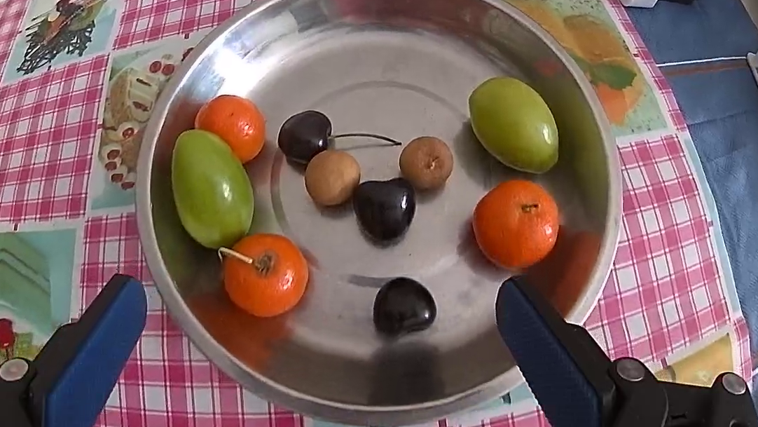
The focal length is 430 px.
- If the robot collected items in top-down order as shown in the photo, which of the dark cherry at pixel <403, 303> or the orange at pixel <516, 214> would be collected earlier?
- the orange
- Which side of the frame, left or right, is free of the orange at pixel <516, 214>?
- left
- With y measured upward from the image's bottom edge, which of the dark cherry at pixel <403, 303> or the orange at pixel <516, 214> comes first when sorting by y descending?
- the orange
